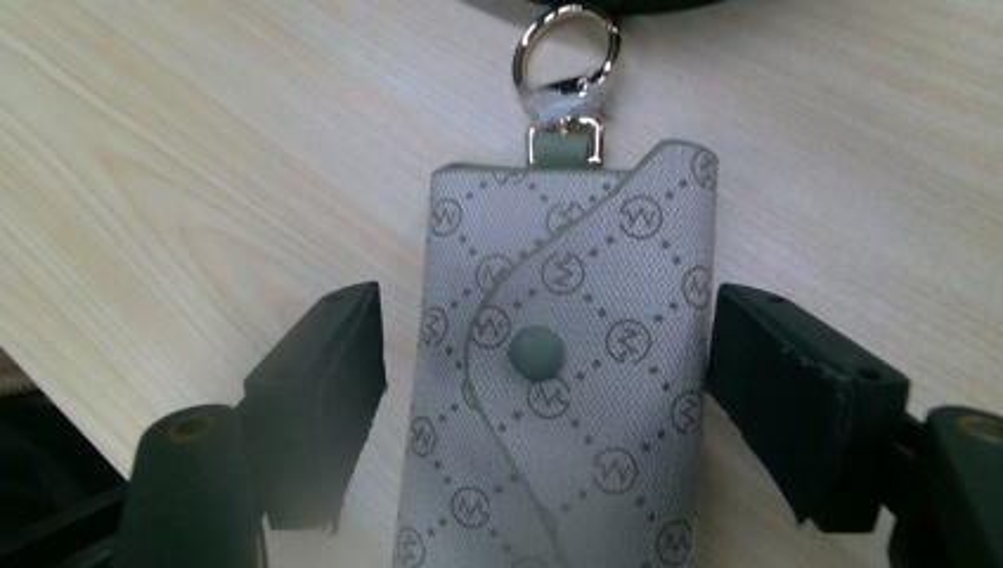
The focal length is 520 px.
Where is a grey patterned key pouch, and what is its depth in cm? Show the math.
Position in the image: (554, 427)
Endpoints: (419, 346), (702, 364)
Size in pixels = sqrt((702 - 419)^2 + (364 - 346)^2) = 284 px
Physical size: about 5.9 cm
Distance from the camera = focal length * physical size / size in pixels = 520 * 5.9 / 284 = 10.8 cm
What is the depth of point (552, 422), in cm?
9.9
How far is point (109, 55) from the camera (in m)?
0.169
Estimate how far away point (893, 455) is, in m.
0.064
